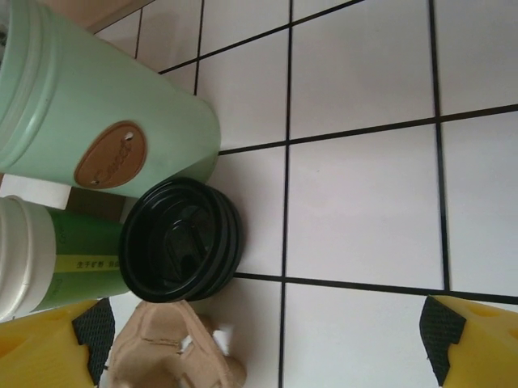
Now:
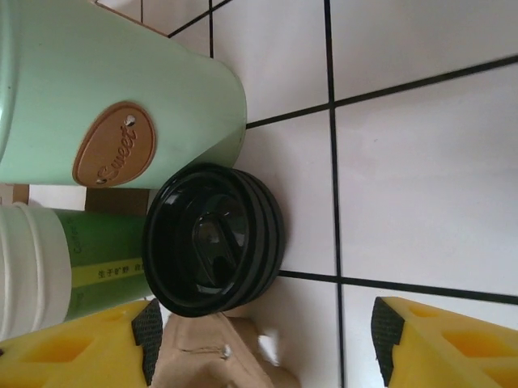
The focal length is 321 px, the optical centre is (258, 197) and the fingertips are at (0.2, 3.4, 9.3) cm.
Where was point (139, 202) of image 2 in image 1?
[114, 208]
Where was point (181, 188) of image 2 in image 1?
[161, 196]
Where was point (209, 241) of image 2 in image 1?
[179, 242]
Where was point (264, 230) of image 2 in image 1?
[227, 234]
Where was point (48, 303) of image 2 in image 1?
[33, 282]
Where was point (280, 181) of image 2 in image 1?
[242, 199]
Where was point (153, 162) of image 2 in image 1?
[140, 172]
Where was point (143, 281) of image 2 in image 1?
[114, 276]
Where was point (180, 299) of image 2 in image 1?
[149, 288]
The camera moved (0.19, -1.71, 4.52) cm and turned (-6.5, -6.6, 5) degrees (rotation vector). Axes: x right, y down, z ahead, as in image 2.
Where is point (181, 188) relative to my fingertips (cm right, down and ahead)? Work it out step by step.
Match in image 1: (161, 196)
Lens distortion: small
Without the rotation = (161, 196) rotated by (6.5, 6.6, -5) degrees = (198, 167)
Shift in y = 167 - 188 = -21 px
Pixels from centre = 167 - 197 = -30 px
Depth = (focal length * move down - pixels from centre * move ahead) / shift = (321 * (-1.71) - (-30) * 4.52) / (-21) = (-548.91 - (-135.6)) / (-21) = -413.31 / (-21) = 19.7 cm
Right of the camera = (x - centre x) * depth / focal length = (181 - 258) * 19.7 / 321 = -4.7 cm
Down from the camera = (y - centre y) * depth / focal length = (188 - 197) * 19.7 / 321 = -0.6 cm
From the fingertips = (right, down, depth) - fingertips = (-4.7, -0.6, 19.7) - (0.2, 3.4, 9.3) = (-4.9, -4.0, 10.4) cm
Would the fingertips close on that exact spot? no
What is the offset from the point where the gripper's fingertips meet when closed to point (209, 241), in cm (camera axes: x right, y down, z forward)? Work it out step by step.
Match in image 1: (179, 242)
Lens distortion: small
Without the rotation = (179, 242) rotated by (6.5, 6.6, -5) degrees = (220, 210)
Shift in y = 210 - 241 = -31 px
Pixels from centre = 210 - 197 = 13 px
Depth = (focal length * move down - pixels from centre * move ahead) / shift = (321 * (-1.71) - 13 * 4.52) / (-31) = (-548.91 - 58.76) / (-31) = -607.67 / (-31) = 19.6 cm
Right of the camera = (x - centre x) * depth / focal length = (209 - 258) * 19.6 / 321 = -3.0 cm
Down from the camera = (y - centre y) * depth / focal length = (241 - 197) * 19.6 / 321 = 2.7 cm
From the fingertips = (right, down, depth) - fingertips = (-3.0, 2.7, 19.6) - (0.2, 3.4, 9.3) = (-3.2, -0.7, 10.3) cm
Would the fingertips close on that exact spot? no
